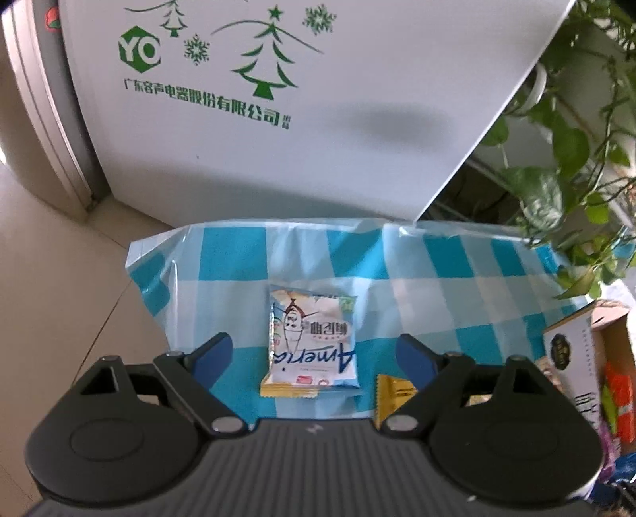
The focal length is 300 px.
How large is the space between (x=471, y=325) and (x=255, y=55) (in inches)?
12.51

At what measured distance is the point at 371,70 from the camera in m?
0.184

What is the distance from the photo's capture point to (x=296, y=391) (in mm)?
186

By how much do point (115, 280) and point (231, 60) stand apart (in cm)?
45.6

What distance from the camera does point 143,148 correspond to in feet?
1.136

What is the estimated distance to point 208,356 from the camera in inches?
4.16

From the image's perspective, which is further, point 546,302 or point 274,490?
point 546,302

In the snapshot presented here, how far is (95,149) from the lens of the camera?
0.387 m

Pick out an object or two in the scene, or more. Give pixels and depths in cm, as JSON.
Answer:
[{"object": "long orange snack bag", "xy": [393, 391], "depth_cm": 20.4}, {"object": "blue checked cloth", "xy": [429, 294], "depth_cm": 26.8}, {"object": "white fridge", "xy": [318, 119], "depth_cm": 23.9}]

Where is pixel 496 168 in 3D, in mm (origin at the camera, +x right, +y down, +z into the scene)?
(366, -199, 490)

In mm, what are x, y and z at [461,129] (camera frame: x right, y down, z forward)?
(118, -110, 198)

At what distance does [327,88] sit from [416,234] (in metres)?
0.174

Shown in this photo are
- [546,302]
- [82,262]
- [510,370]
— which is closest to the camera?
[510,370]

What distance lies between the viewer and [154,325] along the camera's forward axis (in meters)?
0.461

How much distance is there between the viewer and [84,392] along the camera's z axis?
0.063 metres

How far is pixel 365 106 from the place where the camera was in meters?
0.213

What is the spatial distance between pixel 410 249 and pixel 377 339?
0.108 meters
